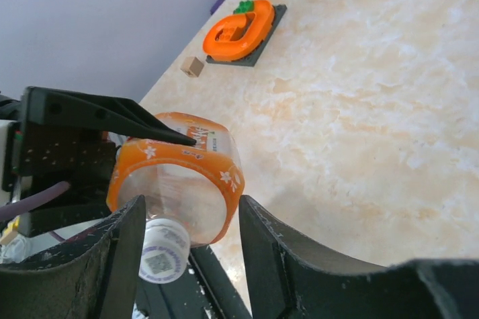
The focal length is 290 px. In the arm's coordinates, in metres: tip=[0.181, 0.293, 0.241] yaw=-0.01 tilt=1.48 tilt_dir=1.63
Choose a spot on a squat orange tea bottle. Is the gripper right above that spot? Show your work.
Squat orange tea bottle: at (187, 178)
Where the gripper would land: (328, 277)
Error right in the image ≈ -0.022 m
Error up in the image ≈ 0.032 m
Image right, in the arm's axes = (cos(yaw), sin(yaw)) = (cos(-0.01), sin(-0.01)) = (1.000, -0.010)
Image up, in the arm's axes = (-sin(yaw), cos(yaw)) = (0.010, 1.000)
Move = error right * image right + error up * image up = -0.022 * (1.000, -0.010) + 0.032 * (0.010, 1.000) = (-0.022, 0.032) m
Target = tip + move = (0.181, 0.293) + (-0.022, 0.032) = (0.159, 0.325) m
Distance to move = sqrt((-0.022)^2 + 0.032^2) = 0.039 m
Lined up (within 0.02 m)? 0.039 >= 0.02, so no
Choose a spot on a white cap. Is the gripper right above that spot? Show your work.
White cap: at (167, 238)
Where the gripper would land: (328, 277)
Error right in the image ≈ -0.019 m
Error up in the image ≈ -0.015 m, after correcting for the viewing angle (in raw pixels, the point is above the landing spot)
Image right, in the arm's axes = (cos(yaw), sin(yaw)) = (cos(-0.01), sin(-0.01)) = (1.000, -0.010)
Image up, in the arm's axes = (-sin(yaw), cos(yaw)) = (0.010, 1.000)
Move = error right * image right + error up * image up = -0.019 * (1.000, -0.010) + (-0.015) * (0.010, 1.000) = (-0.019, -0.015) m
Target = tip + move = (0.181, 0.293) + (-0.019, -0.015) = (0.162, 0.278) m
Distance to move = sqrt((-0.019)^2 + (-0.015)^2) = 0.024 m
Lined up (within 0.02 m)? 0.024 >= 0.02, so no
